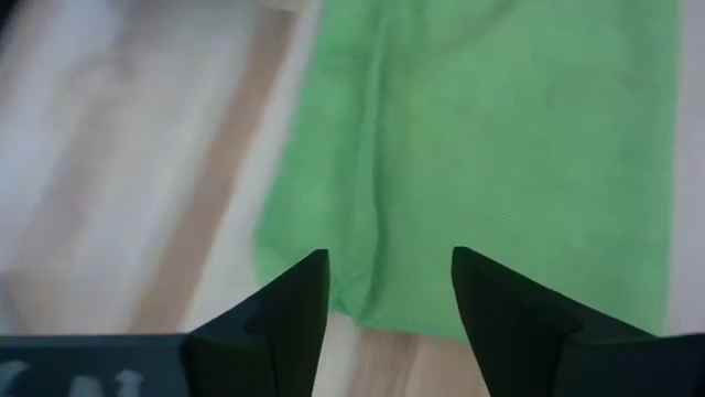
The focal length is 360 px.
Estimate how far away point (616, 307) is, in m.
0.177
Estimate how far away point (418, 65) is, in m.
0.221
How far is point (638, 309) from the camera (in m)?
0.175
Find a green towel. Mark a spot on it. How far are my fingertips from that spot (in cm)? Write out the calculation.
Where the fingertips would meet: pixel (388, 264), depth ≈ 11.0 cm
Green towel: pixel (483, 138), depth ≈ 20.5 cm
Forward = object depth - fingertip depth = 20.5 - 11.0 = 9.5 cm
Right of the fingertips ≈ 6.3 cm
Down from the fingertips ≈ -5.6 cm
Distance = √(forward² + right² + down²) = √(9.5² + 6.3² + (-5.6)²) = 12.7 cm
